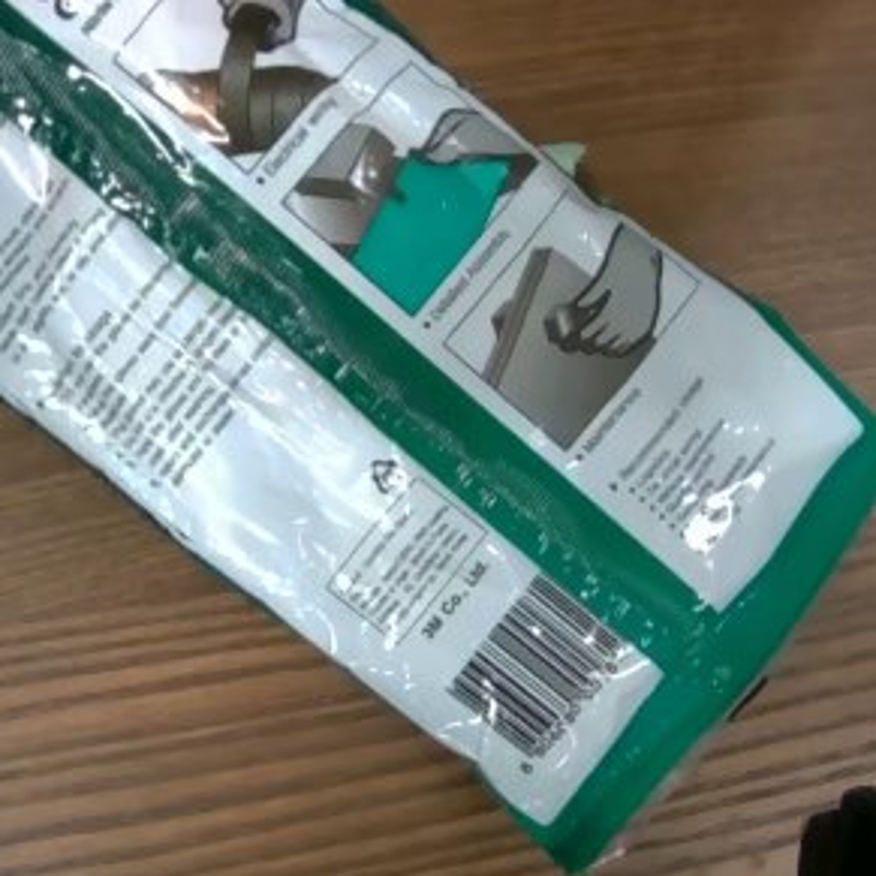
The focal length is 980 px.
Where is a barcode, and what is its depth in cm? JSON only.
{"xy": [552, 666], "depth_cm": 23.2}
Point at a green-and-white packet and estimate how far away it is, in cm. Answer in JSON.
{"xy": [272, 341], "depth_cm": 21.8}
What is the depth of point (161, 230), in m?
0.215
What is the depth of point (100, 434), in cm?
22.4
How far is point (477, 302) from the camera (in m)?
0.220
